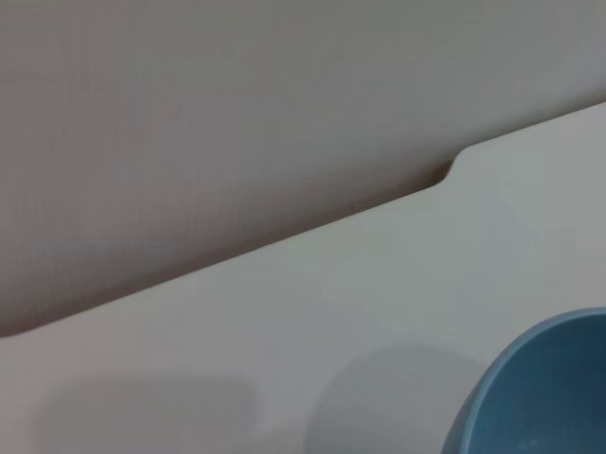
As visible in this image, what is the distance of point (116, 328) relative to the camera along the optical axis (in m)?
0.316

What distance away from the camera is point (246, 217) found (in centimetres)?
40.8

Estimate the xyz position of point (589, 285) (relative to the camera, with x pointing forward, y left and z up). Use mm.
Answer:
(393, -197, -38)

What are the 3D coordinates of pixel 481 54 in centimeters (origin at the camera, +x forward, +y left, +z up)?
(39.6, -12.6, 12.0)

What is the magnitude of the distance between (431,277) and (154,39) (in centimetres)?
22.2

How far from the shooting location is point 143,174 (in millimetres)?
326

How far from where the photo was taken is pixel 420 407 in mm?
313

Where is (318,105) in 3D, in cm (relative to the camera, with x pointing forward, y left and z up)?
(35.4, -1.3, 7.6)

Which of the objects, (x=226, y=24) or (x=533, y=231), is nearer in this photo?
(x=226, y=24)

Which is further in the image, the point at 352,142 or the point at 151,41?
the point at 352,142

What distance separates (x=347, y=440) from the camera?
0.295m

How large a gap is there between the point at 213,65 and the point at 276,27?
0.037m

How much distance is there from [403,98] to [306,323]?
6.61 inches

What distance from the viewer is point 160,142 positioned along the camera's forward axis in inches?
12.34

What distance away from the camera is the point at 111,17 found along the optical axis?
24.4 cm

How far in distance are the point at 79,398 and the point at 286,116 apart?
0.629 ft

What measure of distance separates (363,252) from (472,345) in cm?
8.9

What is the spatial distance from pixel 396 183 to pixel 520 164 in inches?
3.91

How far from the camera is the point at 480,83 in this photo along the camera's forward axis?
0.426 m

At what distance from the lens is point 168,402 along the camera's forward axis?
293 millimetres

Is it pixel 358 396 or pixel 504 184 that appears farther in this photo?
pixel 504 184
